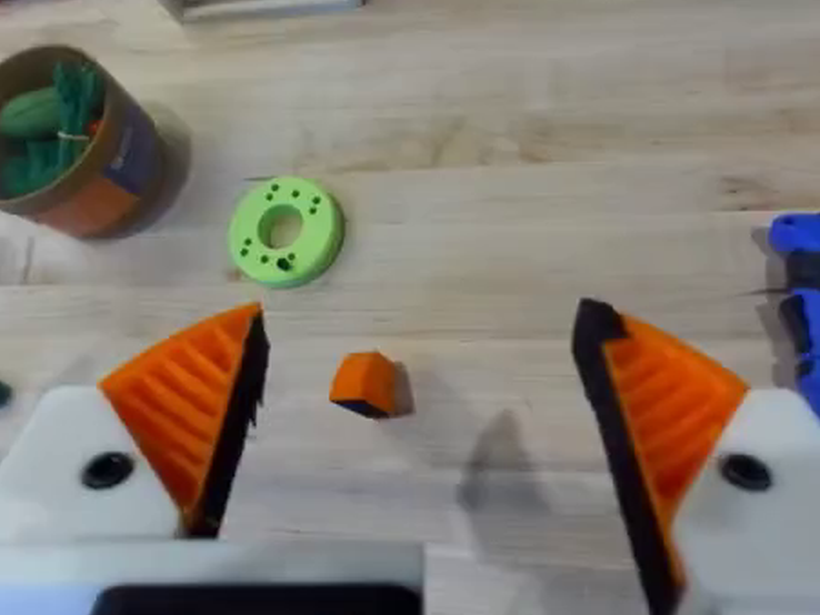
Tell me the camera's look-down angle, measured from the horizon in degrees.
69°
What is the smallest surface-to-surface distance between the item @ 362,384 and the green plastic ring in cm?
9.1 cm
